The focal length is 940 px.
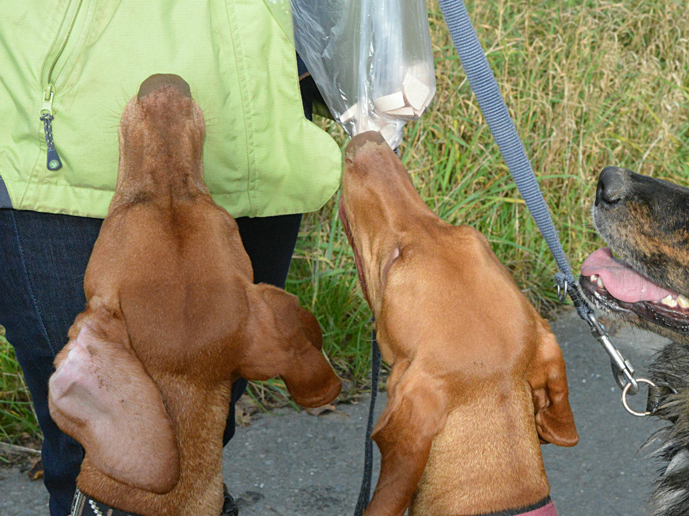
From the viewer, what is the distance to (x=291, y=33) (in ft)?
8.40

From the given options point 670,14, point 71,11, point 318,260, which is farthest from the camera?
point 670,14

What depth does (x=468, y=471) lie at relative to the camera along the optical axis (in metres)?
2.28

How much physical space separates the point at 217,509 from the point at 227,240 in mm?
692

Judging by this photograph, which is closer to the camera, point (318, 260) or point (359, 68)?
point (359, 68)

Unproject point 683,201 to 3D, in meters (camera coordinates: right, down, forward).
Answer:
(1.06, -0.18, 2.91)

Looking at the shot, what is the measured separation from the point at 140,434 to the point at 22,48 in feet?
3.14

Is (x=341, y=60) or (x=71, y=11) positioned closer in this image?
(x=71, y=11)

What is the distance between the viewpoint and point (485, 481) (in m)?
2.27

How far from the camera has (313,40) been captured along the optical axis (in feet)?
9.43

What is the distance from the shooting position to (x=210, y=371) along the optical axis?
2.31m

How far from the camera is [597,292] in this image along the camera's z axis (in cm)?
293

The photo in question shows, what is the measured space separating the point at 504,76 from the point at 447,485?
362 centimetres

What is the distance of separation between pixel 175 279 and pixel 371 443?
711mm

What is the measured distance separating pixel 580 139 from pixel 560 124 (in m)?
0.15

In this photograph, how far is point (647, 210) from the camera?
2.91 metres

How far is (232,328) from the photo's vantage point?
231cm

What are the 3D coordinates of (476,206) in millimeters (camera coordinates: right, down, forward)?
(730, -284, 5173)

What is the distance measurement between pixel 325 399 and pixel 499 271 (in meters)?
0.57

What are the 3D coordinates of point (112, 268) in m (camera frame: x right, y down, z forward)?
(-0.56, 0.03, 2.29)

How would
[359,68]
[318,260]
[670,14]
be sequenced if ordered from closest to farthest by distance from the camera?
[359,68] → [318,260] → [670,14]

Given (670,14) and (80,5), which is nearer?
(80,5)

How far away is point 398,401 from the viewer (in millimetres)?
2260
